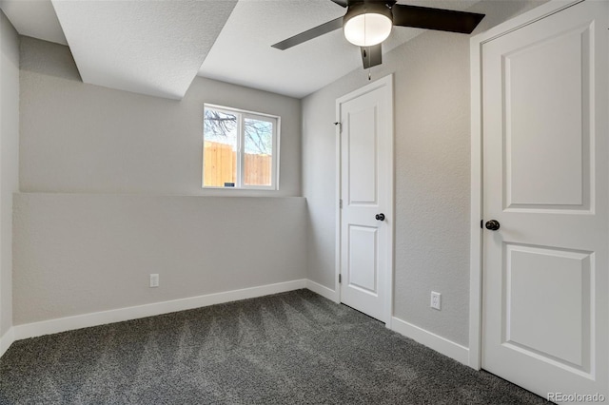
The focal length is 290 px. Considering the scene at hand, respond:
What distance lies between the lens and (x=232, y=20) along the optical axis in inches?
82.2

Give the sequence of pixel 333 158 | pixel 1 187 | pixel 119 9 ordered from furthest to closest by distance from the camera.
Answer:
pixel 333 158
pixel 1 187
pixel 119 9

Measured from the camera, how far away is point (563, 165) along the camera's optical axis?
1.56 meters

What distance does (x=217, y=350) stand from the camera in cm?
211

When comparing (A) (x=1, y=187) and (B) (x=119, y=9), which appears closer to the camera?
(B) (x=119, y=9)

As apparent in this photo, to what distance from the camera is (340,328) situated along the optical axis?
2.49 metres

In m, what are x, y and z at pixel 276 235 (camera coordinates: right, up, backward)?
(-0.34, -0.40, -3.45)

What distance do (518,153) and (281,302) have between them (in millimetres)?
2479

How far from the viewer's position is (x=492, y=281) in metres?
1.84

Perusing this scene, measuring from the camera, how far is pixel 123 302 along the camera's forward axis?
2619mm

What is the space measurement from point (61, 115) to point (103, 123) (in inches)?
11.7

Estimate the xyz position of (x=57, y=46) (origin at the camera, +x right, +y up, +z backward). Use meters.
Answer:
(-2.13, 1.35, -2.46)

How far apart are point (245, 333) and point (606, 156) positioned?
2.58m

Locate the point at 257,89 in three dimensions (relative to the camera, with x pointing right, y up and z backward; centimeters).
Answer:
(-57, 137, -346)

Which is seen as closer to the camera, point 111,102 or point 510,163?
point 510,163

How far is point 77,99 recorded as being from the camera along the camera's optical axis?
8.30ft

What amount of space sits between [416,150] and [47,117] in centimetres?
310

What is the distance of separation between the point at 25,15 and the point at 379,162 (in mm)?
2938

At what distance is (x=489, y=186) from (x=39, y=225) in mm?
3393

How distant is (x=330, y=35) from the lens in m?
2.30

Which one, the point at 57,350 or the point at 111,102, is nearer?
the point at 57,350

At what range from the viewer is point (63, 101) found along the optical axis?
2480 millimetres

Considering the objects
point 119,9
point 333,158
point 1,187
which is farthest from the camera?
point 333,158
